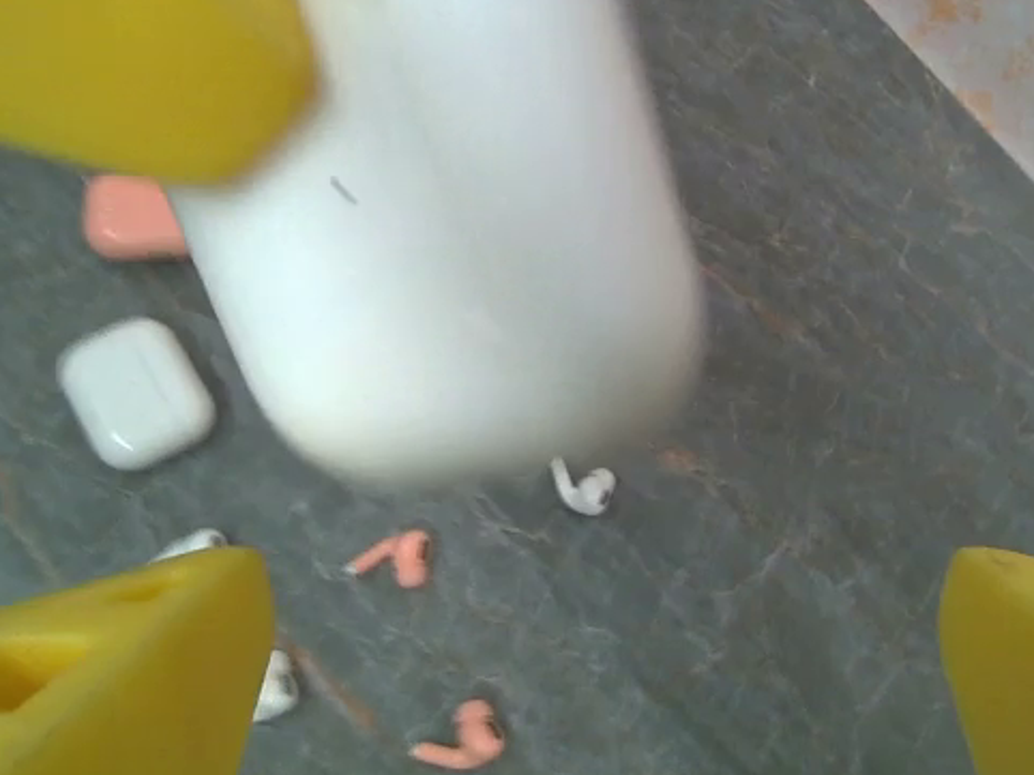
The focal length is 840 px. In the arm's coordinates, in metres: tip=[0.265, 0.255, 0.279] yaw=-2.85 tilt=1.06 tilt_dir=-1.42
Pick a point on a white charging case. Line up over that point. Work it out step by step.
White charging case: pixel (451, 278)
Going straight down, the gripper lands at: (426, 752)
Error right in the picture ~ -0.023 m (as if seen from straight overhead; perspective puts the point's pixel right of the landing spot)
Error up in the picture ~ 0.013 m
Picture right, in the arm's axes = (cos(yaw), sin(yaw)) = (cos(-2.85), sin(-2.85)) = (-0.958, -0.287)
Picture up, in the arm's axes = (-sin(yaw), cos(yaw)) = (0.287, -0.958)
Move = error right * picture right + error up * picture up = -0.023 * (-0.958, -0.287) + 0.013 * (0.287, -0.958) = (0.026, -0.006) m
Goal = tip + move = (0.265, 0.255) + (0.026, -0.006) = (0.291, 0.249) m
Distance to move = sqrt(0.026**2 + (-0.006)**2) = 0.027 m
Lined up before moving (within 0.02 m)? 0.027 >= 0.02, so no
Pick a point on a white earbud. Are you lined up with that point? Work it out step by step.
White earbud: pixel (588, 499)
Going straight down, the gripper lands at: (426, 752)
Error right in the picture ~ 0.057 m
Error up in the picture ~ 0.097 m
Picture right, in the arm's axes = (cos(yaw), sin(yaw)) = (cos(-2.85), sin(-2.85)) = (-0.958, -0.287)
Picture up, in the arm's axes = (-sin(yaw), cos(yaw)) = (0.287, -0.958)
Move = error right * picture right + error up * picture up = 0.057 * (-0.958, -0.287) + 0.097 * (0.287, -0.958) = (-0.027, -0.109) m
Goal = tip + move = (0.265, 0.255) + (-0.027, -0.109) = (0.238, 0.146) m
Distance to move = sqrt((-0.027)**2 + (-0.109)**2) = 0.112 m
Lined up (within 0.02 m)? 0.112 >= 0.02, so no
